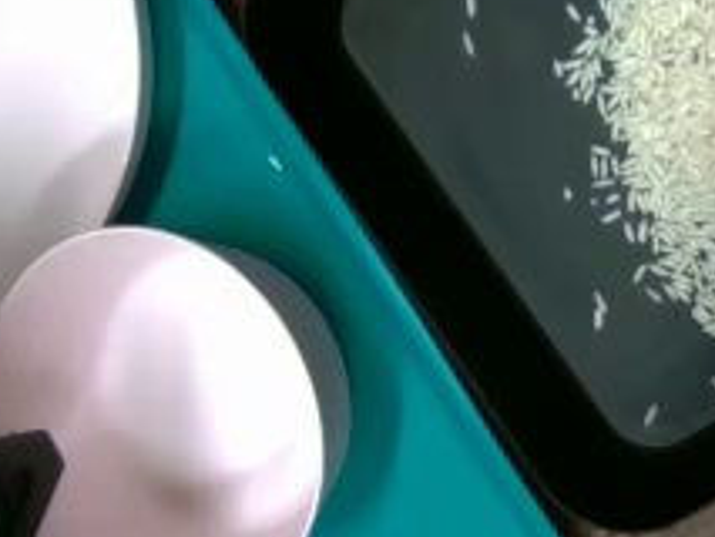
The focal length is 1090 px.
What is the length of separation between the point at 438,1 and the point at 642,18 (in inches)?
2.35

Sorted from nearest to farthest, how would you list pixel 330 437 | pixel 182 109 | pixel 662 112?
pixel 662 112, pixel 330 437, pixel 182 109

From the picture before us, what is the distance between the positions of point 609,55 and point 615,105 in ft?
0.05

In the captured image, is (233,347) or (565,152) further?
(233,347)

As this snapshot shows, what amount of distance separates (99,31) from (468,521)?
0.20m

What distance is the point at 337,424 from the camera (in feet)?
1.08

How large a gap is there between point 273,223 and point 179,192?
0.04 m

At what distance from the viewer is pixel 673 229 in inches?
11.69

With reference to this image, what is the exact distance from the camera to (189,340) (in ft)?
1.20

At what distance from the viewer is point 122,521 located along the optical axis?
366 mm

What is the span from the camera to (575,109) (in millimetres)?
304

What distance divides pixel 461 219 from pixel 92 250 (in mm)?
114

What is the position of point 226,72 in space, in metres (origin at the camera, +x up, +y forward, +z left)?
(0.062, 0.349, 0.041)

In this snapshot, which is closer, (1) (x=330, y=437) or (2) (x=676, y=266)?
(2) (x=676, y=266)

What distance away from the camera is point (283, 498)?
1.163ft

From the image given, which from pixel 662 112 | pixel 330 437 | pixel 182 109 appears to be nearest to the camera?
pixel 662 112

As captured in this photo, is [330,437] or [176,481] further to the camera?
[176,481]

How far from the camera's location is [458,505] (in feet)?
1.11

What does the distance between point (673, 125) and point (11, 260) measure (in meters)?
0.23

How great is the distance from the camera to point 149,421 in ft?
1.23

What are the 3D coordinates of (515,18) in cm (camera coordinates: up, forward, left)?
(7.1, 30.7, -4.5)

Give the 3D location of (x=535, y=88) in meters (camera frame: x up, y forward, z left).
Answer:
(0.051, 0.308, -0.051)

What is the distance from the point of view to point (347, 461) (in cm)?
35.2
